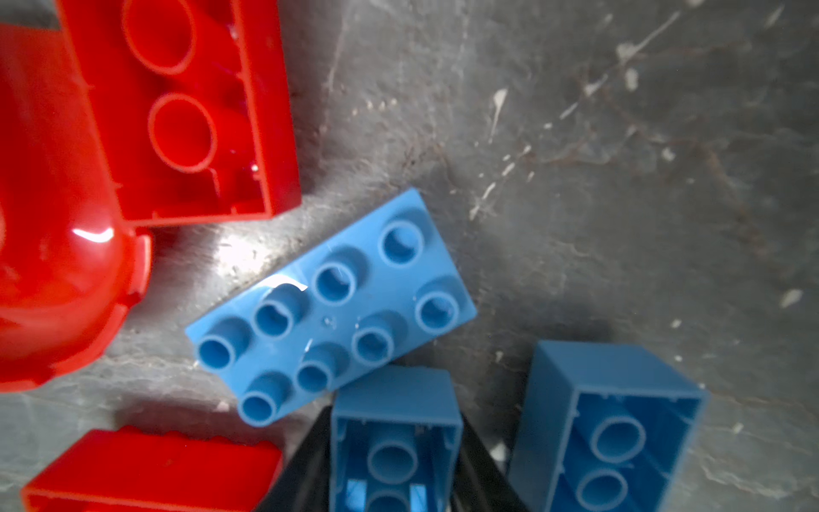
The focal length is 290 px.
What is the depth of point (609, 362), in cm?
7.5
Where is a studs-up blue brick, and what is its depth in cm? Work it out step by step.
Location: (373, 294)
Edge pixels: (217, 374), (447, 251)
Apparent size = √((447 − 217)² + (374 − 251)²) = 261 px
True size ≈ 5.8 cm
Distance = focal length × true size / apparent size = 290 × 5.8 / 261 = 6.4 cm
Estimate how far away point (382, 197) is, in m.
0.078
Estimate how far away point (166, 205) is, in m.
0.062
